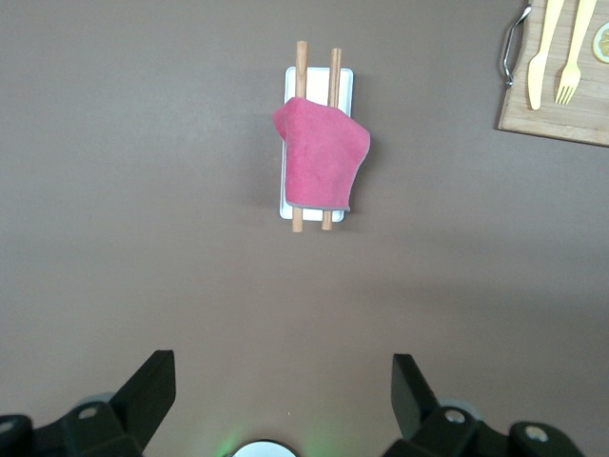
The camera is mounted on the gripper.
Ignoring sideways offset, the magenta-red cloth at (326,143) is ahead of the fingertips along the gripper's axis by 0.334 m.
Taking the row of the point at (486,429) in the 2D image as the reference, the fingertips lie above it.
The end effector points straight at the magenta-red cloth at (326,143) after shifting 0.035 m to the right and 0.150 m up.
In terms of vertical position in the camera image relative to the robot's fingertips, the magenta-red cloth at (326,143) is further up.
